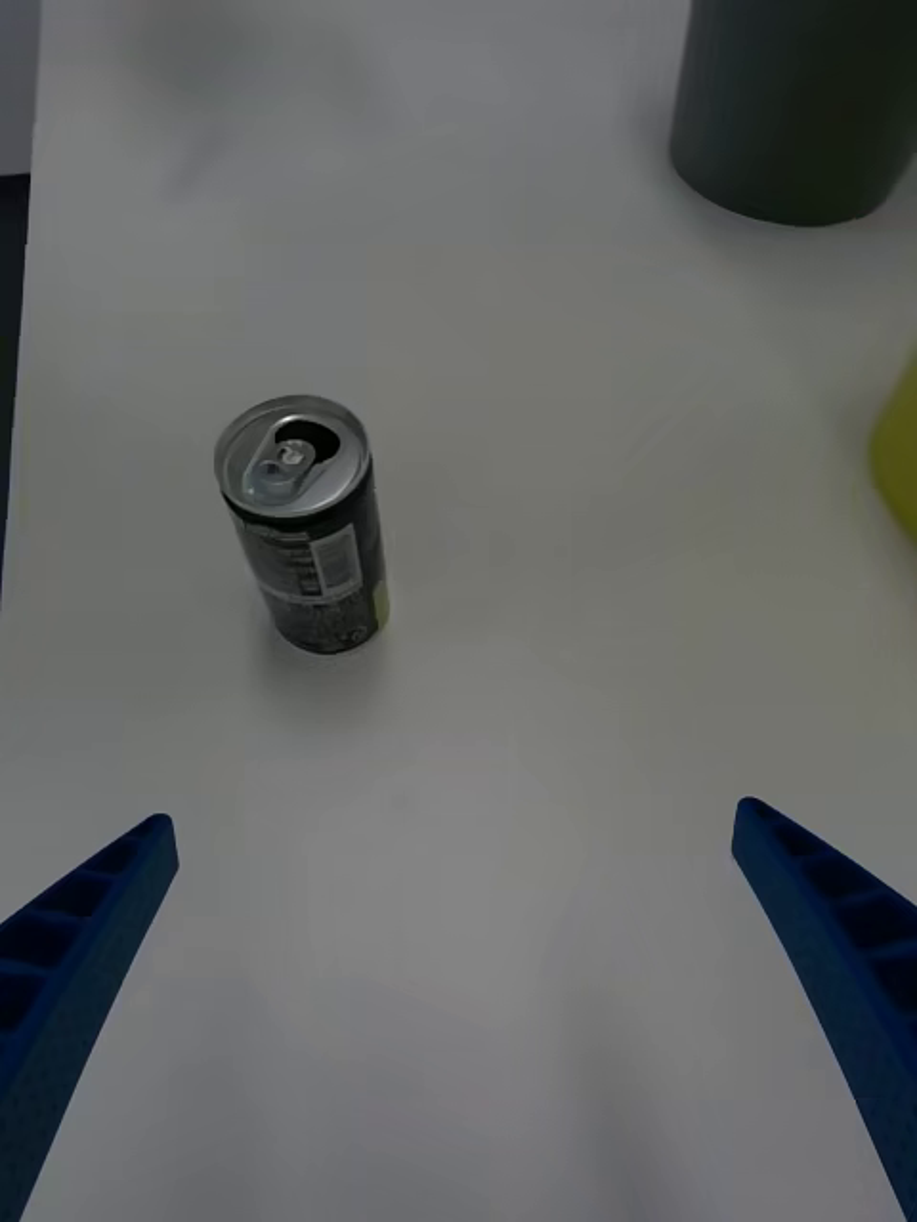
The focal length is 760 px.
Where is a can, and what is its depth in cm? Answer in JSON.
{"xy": [306, 529], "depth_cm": 24.2}
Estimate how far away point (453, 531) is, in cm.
35.2
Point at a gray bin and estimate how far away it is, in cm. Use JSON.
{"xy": [793, 107], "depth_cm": 42.3}
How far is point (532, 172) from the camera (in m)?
0.500
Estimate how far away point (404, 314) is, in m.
0.424
